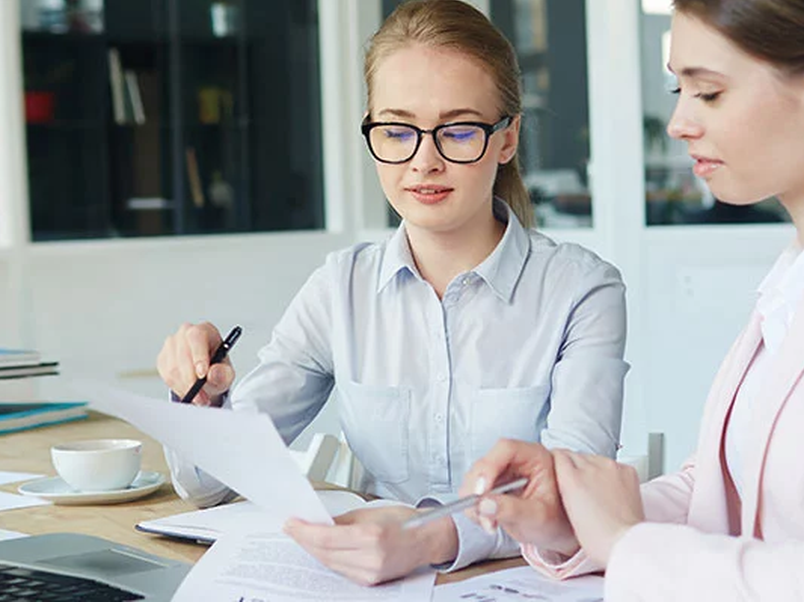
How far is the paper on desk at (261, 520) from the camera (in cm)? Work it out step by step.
Endpoints: (154, 534), (356, 493)
Physical size ~ 18.6 cm
Apparent size = sqrt((356 - 154)**2 + (534 - 493)**2) = 206 px
Focal length ~ 1630 px
Distance from the camera = focal length * physical size / apparent size = 1630 * 18.6 / 206 = 147.2 cm
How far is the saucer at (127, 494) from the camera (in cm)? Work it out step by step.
Endpoints: (17, 492), (168, 483)
Physical size ~ 15.7 cm
Apparent size = sqrt((168 - 17)**2 + (492 - 483)**2) = 151 px
Distance from the camera = focal length * physical size / apparent size = 1630 * 15.7 / 151 = 169.5 cm
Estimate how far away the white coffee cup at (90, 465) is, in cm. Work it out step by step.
Endpoints: (53, 467), (141, 464)
Physical size ~ 9.1 cm
Apparent size = sqrt((141 - 53)**2 + (467 - 464)**2) = 88 px
Distance from the camera = focal length * physical size / apparent size = 1630 * 9.1 / 88 = 168.6 cm
